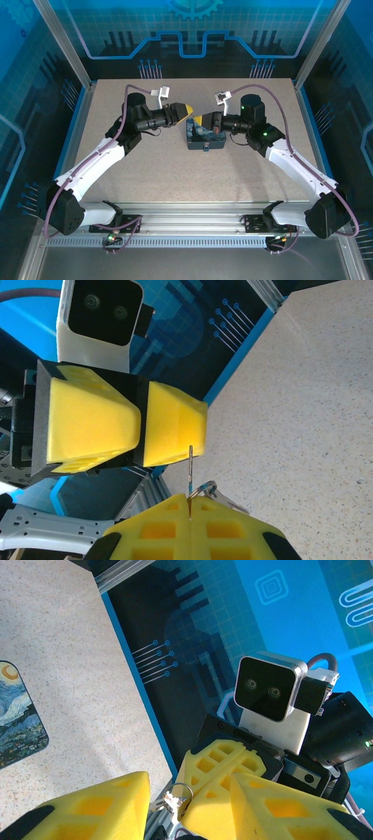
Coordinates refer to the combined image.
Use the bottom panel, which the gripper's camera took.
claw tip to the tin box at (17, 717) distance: 0.294m.
